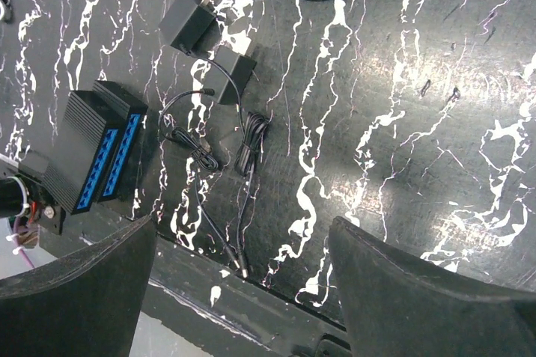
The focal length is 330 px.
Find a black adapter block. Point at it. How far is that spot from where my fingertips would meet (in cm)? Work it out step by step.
Where the fingertips would meet: at (228, 219), depth ≈ 14.9 cm
Black adapter block: at (239, 64), depth ≈ 29.6 cm
Forward = object depth - fingertip depth = 29.6 - 14.9 = 14.7 cm
Right of the fingertips ≈ 0.2 cm
Down from the fingertips ≈ -12.4 cm
Distance = √(forward² + right² + down²) = √(14.7² + 0.2² + (-12.4)²) = 19.2 cm
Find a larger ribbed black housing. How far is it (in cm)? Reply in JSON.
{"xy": [91, 125], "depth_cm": 35.7}
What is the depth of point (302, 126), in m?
0.31
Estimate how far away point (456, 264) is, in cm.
26.7
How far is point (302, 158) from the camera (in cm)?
31.2
